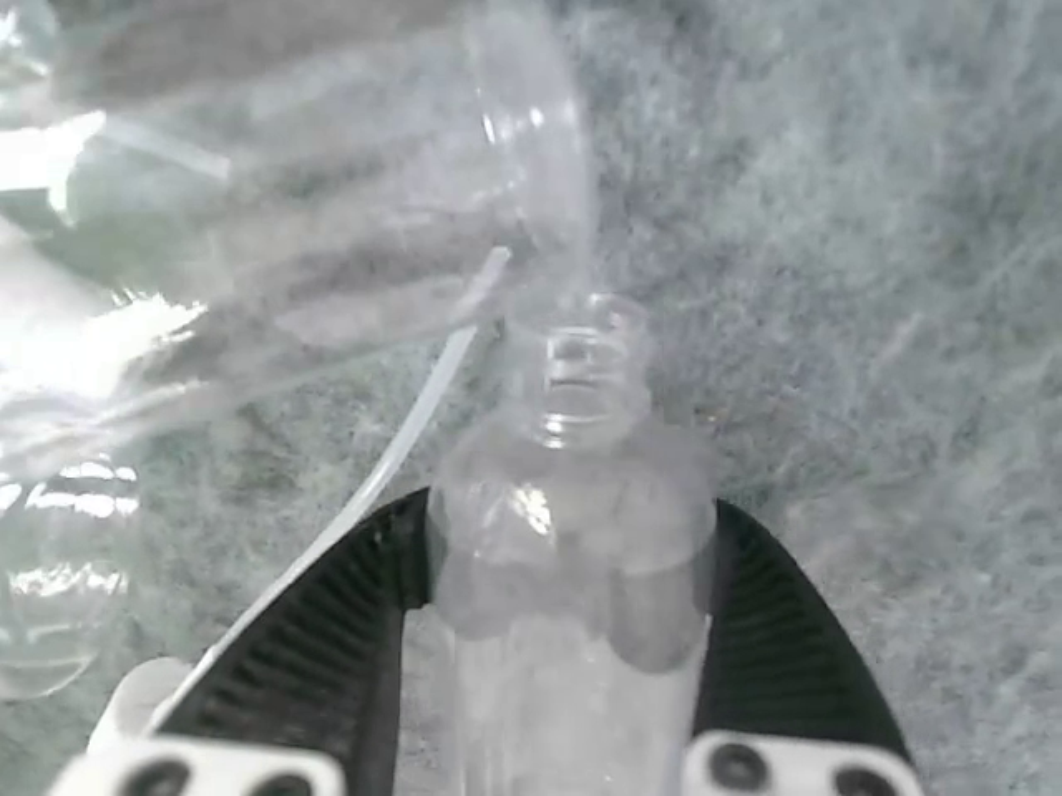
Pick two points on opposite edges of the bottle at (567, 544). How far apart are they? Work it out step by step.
Physical span ≈ 4.5 cm
Opposite edges: (430, 544), (711, 544)
Span in pixels = 711 - 430 = 281 px
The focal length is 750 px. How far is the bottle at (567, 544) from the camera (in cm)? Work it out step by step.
Depth = focal length × physical span / span in pixels = 750 × 4.5 / 281 = 12.0 cm
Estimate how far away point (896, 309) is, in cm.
12.0
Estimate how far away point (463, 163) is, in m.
0.111
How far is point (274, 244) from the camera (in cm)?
11.5
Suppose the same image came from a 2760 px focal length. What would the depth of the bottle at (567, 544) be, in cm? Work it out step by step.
Depth = focal length × physical span / span in pixels = 2760 × 4.5 / 281 = 44.2 cm
